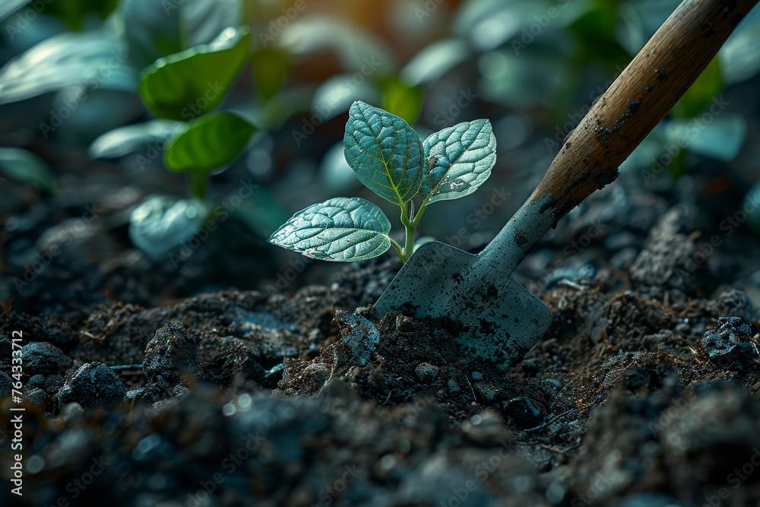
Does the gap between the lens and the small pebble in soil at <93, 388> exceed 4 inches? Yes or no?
Yes.

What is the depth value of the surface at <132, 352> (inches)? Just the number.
10.4

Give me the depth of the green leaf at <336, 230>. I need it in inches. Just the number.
9.0

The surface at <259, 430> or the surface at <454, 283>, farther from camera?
surface at <454, 283>

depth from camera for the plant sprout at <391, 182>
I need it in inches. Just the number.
9.3

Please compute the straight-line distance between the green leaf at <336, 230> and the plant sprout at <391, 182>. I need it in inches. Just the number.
1.2

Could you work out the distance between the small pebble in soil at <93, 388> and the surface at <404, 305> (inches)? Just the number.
4.7

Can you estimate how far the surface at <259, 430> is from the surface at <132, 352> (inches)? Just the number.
4.6

